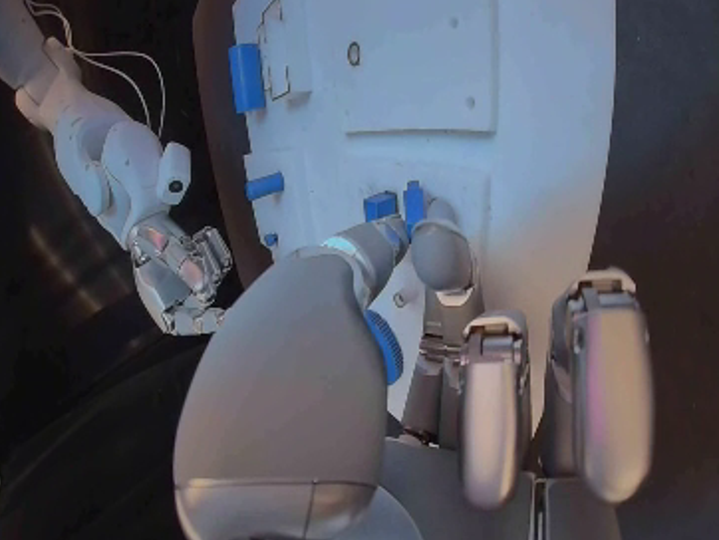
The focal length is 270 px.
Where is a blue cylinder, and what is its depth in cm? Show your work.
Pixel: (245, 74)
Edge pixels: (243, 43), (250, 113)
Apparent size = √((250 - 243)² + (113 - 43)²) = 70 px
Real size ≈ 6.3 cm
Distance = focal length · real size / apparent size = 270 · 6.3 / 70 = 24.3 cm
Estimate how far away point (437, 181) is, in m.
0.14
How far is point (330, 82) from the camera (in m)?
0.17
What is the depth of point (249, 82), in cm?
22.6
